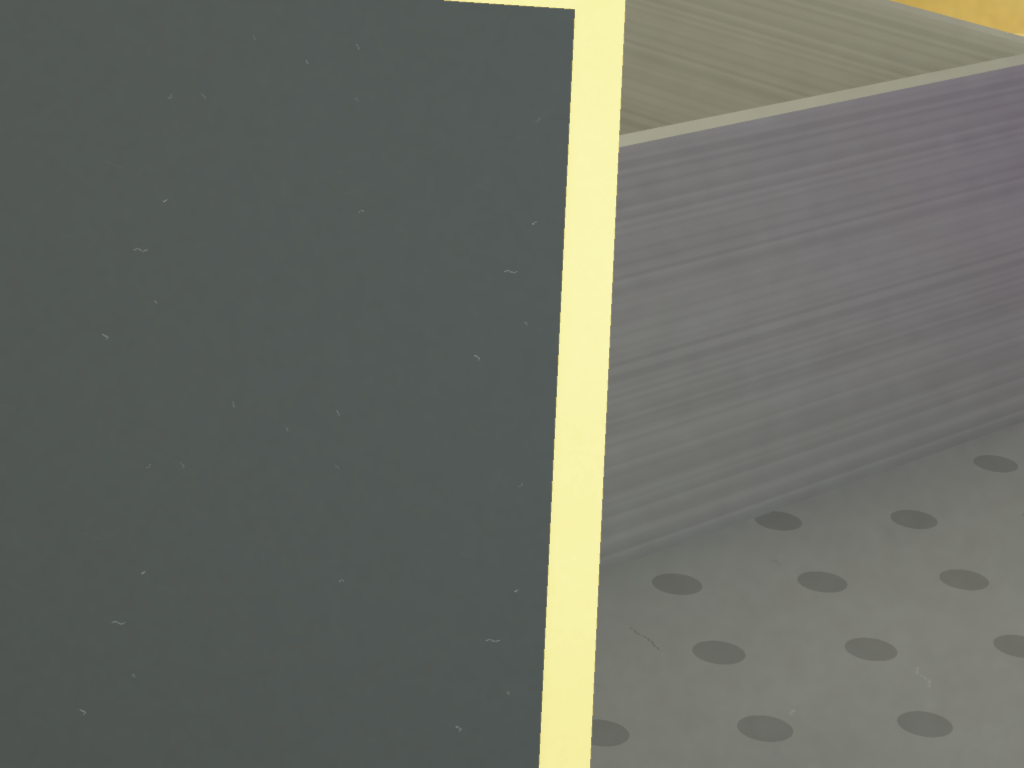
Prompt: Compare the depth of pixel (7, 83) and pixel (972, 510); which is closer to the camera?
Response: pixel (7, 83)

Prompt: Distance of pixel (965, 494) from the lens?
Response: 82.6cm

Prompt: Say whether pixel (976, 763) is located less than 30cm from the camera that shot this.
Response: nope

